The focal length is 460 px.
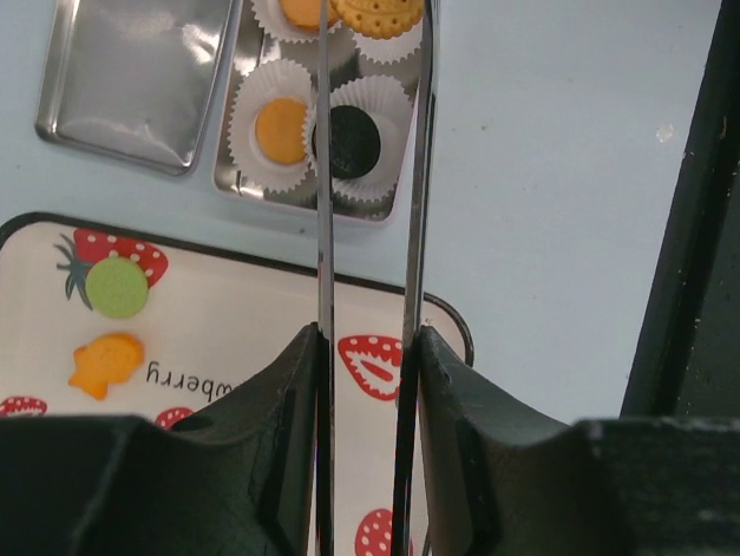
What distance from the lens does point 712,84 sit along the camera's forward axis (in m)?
0.303

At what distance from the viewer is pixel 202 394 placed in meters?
0.341

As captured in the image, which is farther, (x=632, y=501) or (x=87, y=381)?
(x=87, y=381)

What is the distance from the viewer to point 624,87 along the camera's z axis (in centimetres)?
30.7

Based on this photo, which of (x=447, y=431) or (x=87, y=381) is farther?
(x=87, y=381)

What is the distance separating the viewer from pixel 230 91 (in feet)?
1.037

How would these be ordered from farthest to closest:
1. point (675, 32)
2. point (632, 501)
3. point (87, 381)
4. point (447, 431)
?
1. point (87, 381)
2. point (675, 32)
3. point (447, 431)
4. point (632, 501)

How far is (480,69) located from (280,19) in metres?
0.137

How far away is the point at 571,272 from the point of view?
31.8 cm

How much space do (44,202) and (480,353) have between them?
33.8 centimetres

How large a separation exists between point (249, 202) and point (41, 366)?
203 millimetres

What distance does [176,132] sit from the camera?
0.330m

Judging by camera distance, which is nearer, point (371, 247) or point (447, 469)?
point (447, 469)

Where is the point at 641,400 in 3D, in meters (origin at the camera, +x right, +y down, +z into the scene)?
(0.194, 0.088, 0.324)

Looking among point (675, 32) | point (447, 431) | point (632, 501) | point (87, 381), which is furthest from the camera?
point (87, 381)

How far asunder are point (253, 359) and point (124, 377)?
94mm

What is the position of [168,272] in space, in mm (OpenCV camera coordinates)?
(-146, -4, 335)

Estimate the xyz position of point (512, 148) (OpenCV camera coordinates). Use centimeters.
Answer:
(9.8, -8.9, 31.5)

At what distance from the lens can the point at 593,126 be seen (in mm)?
310

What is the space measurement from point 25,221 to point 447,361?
0.347 metres

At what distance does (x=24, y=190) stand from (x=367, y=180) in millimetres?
257

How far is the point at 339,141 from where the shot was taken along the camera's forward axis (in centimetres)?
29.6

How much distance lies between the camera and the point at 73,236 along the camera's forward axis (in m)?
0.333
